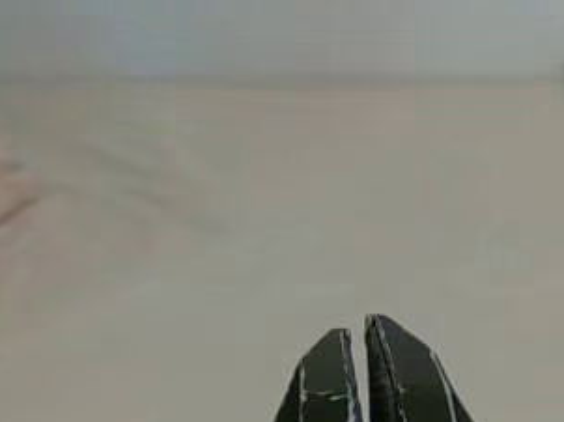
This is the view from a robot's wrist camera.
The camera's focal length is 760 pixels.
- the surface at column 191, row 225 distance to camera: 34.6 inches
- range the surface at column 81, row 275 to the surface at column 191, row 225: 5.5 inches
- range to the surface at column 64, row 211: 35.5 inches
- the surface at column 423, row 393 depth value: 3.4 inches
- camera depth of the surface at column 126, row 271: 31.7 inches
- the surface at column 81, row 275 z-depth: 31.5 inches
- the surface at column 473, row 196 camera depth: 37.0 inches
